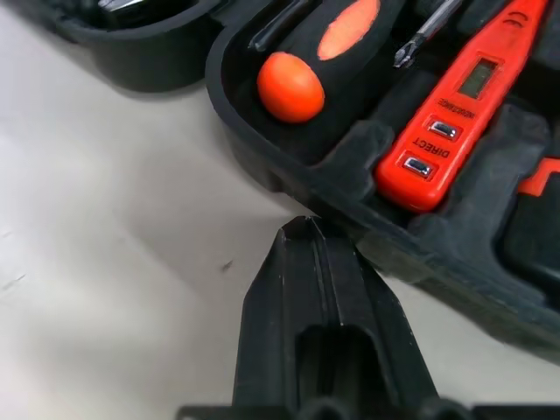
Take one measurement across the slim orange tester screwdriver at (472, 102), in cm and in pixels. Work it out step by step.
True size ≈ 1.7 cm
Edges: (440, 80), (492, 117)
Apparent size = √((492 − 440)² + (117 − 80)²) = 64 px
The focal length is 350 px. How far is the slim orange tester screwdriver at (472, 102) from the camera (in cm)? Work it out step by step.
Distance = focal length × true size / apparent size = 350 × 1.7 / 64 = 9.3 cm
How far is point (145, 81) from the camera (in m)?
0.113
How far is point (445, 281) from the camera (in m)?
0.072
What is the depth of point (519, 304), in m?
0.067
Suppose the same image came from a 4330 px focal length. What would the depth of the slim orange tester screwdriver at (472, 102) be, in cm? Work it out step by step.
Distance = focal length × true size / apparent size = 4330 × 1.7 / 64 = 115.0 cm
